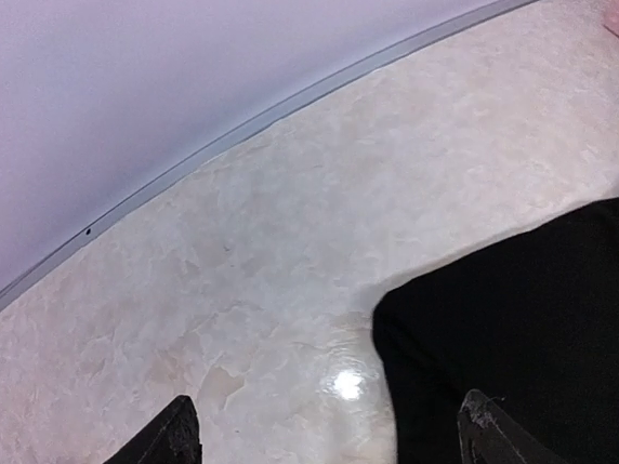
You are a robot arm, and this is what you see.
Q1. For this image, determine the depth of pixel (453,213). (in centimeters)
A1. 28.8 cm

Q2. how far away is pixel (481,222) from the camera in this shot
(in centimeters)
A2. 28.1 cm

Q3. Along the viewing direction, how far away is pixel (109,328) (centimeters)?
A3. 30.7 cm

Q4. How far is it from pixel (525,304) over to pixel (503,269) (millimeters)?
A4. 31 mm

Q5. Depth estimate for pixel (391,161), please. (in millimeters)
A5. 319 mm

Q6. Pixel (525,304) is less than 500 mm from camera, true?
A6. yes

